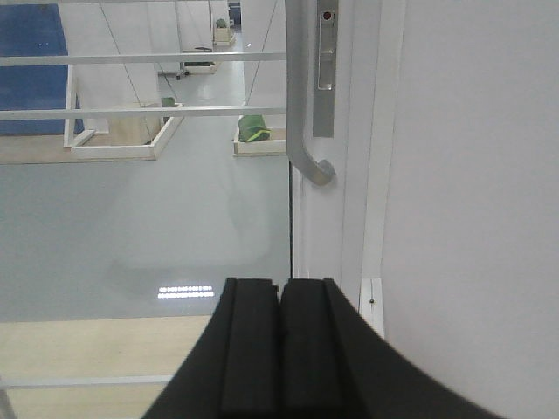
[request] Let me know the depth of point (524, 129).
A) 30 centimeters
B) 58 centimeters
[reply] B) 58 centimeters
[request] Does point (343, 173) sit beyond the 79 centimeters mark from the camera?
A) Yes
B) No
[reply] B) No
[request] Which of point (381, 56) and point (366, 353) is at the front, depth-wise?
A) point (366, 353)
B) point (381, 56)
[reply] A) point (366, 353)
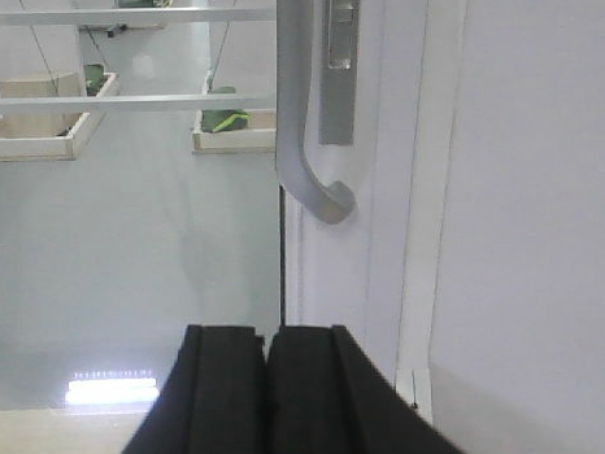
[request] Let me know the depth of point (291, 25).
A) 99 centimeters
B) 45 centimeters
[reply] B) 45 centimeters
[request] Does point (510, 311) sit beyond the 110 centimeters mark from the camera?
A) No
B) Yes
[reply] A) No
[request] Which of point (517, 288) and point (427, 55) is at the front, depth-wise?
A) point (427, 55)
B) point (517, 288)
[reply] A) point (427, 55)
